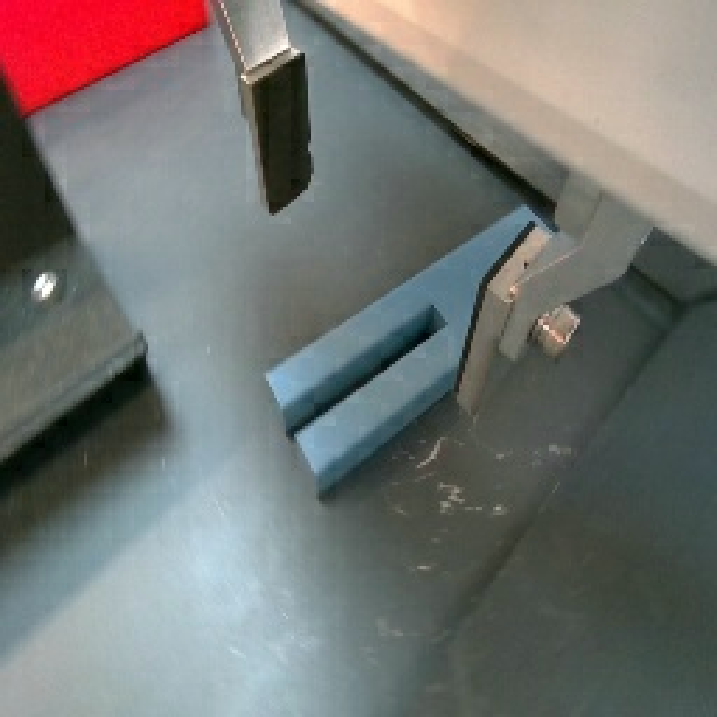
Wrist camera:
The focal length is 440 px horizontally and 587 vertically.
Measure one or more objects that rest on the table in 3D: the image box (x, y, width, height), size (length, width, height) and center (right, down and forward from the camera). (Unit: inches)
blue slotted block: [266, 207, 275, 286], [5.7, 1.6, 0.6], [1.4, -0.3, 7.7] in

